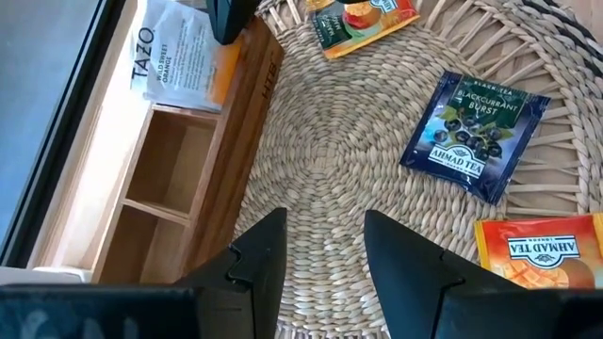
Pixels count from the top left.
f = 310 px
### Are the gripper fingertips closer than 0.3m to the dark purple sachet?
yep

